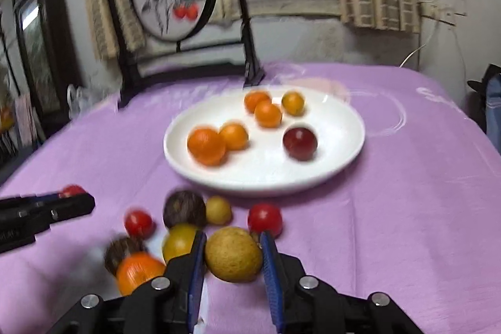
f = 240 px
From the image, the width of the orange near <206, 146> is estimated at 2 inches.
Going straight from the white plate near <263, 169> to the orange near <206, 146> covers 3 inches.
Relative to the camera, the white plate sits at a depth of 10 inches.
